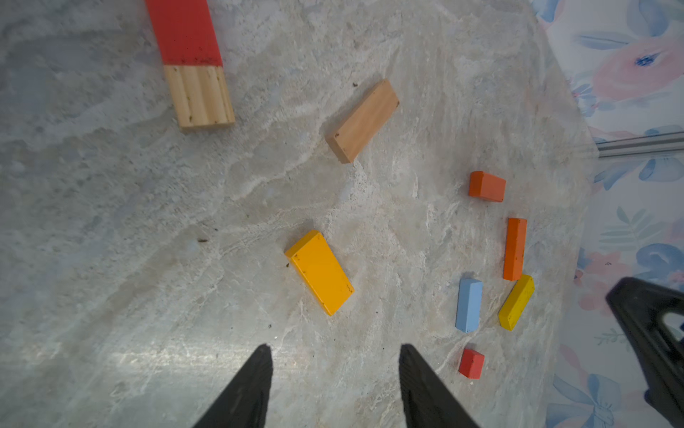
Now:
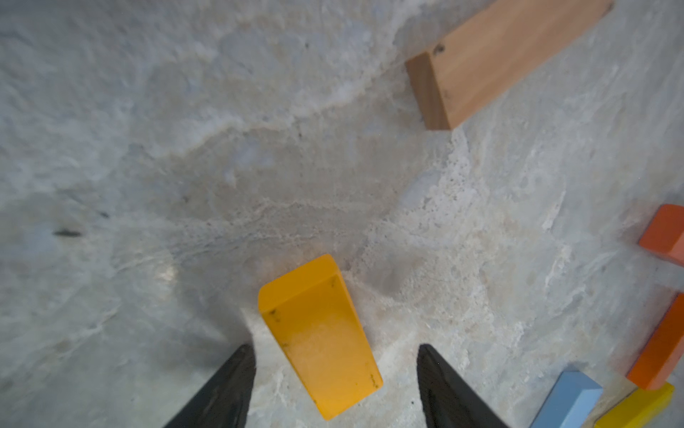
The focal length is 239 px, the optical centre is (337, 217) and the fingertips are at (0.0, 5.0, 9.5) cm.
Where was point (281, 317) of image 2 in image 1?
[300, 257]
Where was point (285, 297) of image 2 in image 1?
[300, 248]
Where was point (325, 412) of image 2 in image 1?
[328, 310]
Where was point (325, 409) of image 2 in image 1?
[328, 308]
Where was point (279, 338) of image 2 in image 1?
[301, 269]
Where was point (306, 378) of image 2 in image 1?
[315, 289]
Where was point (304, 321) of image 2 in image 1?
[310, 258]
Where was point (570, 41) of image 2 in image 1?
[387, 119]
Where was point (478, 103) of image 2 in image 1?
[359, 149]
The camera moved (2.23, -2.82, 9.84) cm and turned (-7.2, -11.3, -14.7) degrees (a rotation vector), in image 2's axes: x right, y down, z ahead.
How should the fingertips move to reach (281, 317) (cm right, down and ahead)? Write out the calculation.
Match in image 1: (300, 257)
Lens distortion: small
With the camera's turn undone = (300, 257) rotated by (7.2, 11.3, 14.7) degrees = (342, 222)
Shift in y = 222 - 317 = -95 px
Pixels from centre = 222 - 217 = 5 px
Depth = (focal length · move down - pixels from centre · move ahead) / shift = (239 · (-2.82) - 5 · 9.84) / (-95) = (-673.98 - 49.2) / (-95) = -723.18 / (-95) = 7.6 cm
Right of the camera ≈ -1.8 cm
Down from the camera ≈ 3.0 cm
Offset = (right, down, depth) - fingertips = (-1.8, 3.0, 7.6) - (0.0, 5.0, 9.5) = (-1.8, -2.0, -1.9) cm
Is that point where the fingertips would close? no
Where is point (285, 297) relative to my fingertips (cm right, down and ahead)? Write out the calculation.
Match in image 1: (300, 248)
Lens distortion: small
With the camera's turn undone = (300, 248) rotated by (7.2, 11.3, 14.7) degrees = (344, 214)
Shift in y = 214 - 297 = -83 px
Pixels from centre = 214 - 217 = -3 px
Depth = (focal length · move down - pixels from centre · move ahead) / shift = (239 · (-2.82) - (-3) · 9.84) / (-83) = (-673.98 - (-29.52)) / (-83) = -644.46 / (-83) = 7.8 cm
Right of the camera ≈ -1.7 cm
Down from the camera ≈ 2.4 cm
Offset = (right, down, depth) - fingertips = (-1.7, 2.4, 7.8) - (0.0, 5.0, 9.5) = (-1.7, -2.6, -1.7) cm
Is that point where the fingertips would close? no
